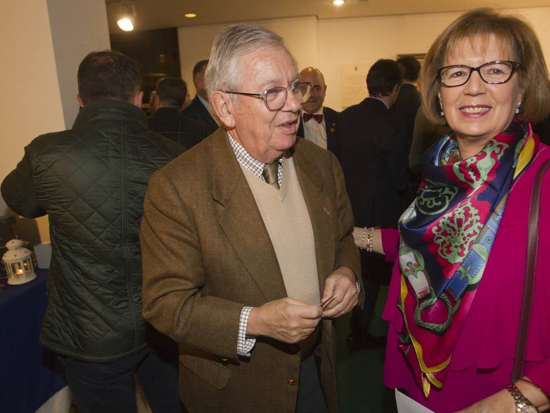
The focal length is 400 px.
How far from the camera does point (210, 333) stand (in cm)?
108

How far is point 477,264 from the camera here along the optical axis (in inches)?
41.5

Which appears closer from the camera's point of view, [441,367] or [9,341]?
[441,367]

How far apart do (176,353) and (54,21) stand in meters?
1.91

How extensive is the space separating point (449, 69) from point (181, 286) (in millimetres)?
1026

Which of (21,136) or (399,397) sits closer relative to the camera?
(399,397)

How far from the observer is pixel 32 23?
220cm

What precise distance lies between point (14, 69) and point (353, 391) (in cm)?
286

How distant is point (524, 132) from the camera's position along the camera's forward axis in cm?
113

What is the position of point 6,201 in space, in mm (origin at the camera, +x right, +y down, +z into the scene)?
(-1156, -24, 1738)

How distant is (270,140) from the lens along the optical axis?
3.94 ft

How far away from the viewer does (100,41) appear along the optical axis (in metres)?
2.65

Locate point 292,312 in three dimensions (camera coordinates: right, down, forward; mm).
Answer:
(44, 269, 1012)

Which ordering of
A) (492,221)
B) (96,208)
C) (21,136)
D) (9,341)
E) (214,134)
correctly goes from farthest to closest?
(21,136) > (9,341) > (96,208) > (214,134) > (492,221)

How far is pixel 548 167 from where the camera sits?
1.01 m

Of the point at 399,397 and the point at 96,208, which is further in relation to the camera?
the point at 96,208

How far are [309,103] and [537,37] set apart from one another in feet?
8.62

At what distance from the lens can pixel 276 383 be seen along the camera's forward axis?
1.25 metres

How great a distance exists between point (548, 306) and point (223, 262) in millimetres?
848

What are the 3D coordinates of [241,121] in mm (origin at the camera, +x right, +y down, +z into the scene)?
(-100, -257, 1198)

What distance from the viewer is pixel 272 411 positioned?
125 centimetres

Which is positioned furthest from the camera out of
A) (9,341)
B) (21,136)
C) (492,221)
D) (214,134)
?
(21,136)

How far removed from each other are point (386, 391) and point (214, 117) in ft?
7.41
